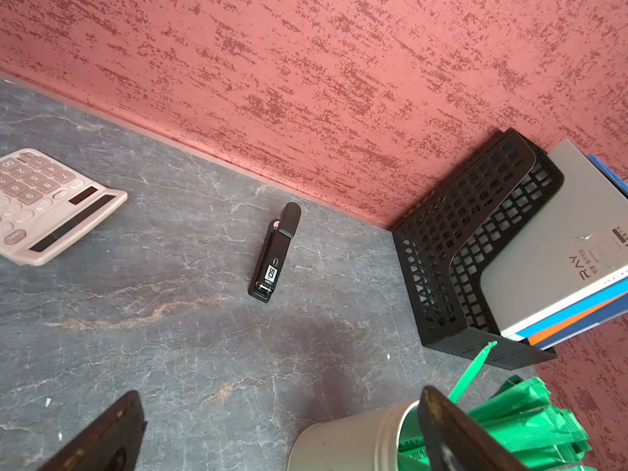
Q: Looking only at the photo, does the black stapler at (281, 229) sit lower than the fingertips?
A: No.
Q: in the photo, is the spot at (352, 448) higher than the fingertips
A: No.
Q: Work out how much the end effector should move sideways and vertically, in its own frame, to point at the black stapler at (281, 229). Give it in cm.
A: You'd move 0.3cm right and 7.6cm down.
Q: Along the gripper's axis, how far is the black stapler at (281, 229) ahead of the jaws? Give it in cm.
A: Roughly 31.2cm ahead of the tips.
